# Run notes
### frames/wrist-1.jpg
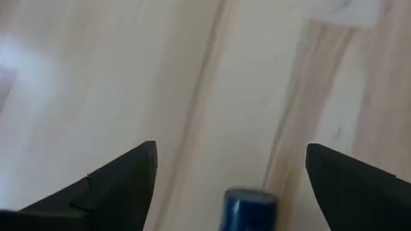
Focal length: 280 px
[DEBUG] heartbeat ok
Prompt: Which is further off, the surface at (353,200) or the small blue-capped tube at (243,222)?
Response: The small blue-capped tube at (243,222).

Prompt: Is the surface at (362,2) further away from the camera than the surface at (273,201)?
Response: Yep.

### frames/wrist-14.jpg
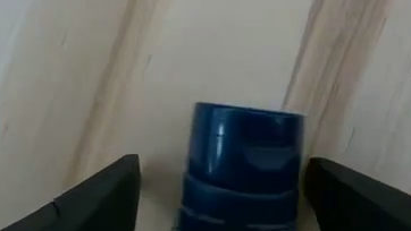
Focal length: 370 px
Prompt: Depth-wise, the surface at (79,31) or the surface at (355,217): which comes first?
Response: The surface at (355,217).

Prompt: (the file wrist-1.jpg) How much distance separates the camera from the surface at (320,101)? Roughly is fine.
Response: Approx. 16cm.

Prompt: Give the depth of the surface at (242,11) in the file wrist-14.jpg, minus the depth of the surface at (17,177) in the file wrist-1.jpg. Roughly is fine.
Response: -9cm.

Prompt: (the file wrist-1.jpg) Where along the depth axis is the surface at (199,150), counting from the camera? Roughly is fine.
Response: Approx. 17cm.

